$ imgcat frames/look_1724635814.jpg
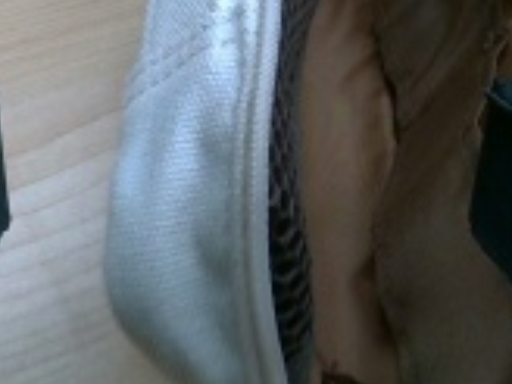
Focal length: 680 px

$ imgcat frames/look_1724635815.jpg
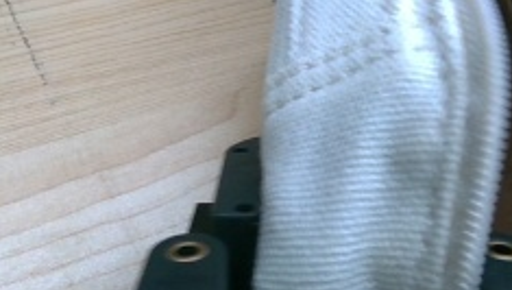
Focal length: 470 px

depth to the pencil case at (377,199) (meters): 0.073
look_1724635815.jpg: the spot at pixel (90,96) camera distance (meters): 0.192
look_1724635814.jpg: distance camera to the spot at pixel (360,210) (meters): 0.219
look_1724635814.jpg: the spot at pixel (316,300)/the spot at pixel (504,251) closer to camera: spot at pixel (504,251)
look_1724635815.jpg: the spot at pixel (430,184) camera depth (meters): 0.070
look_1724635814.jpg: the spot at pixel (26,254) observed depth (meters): 0.191
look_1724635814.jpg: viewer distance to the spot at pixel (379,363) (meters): 0.193
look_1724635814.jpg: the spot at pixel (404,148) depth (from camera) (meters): 0.224
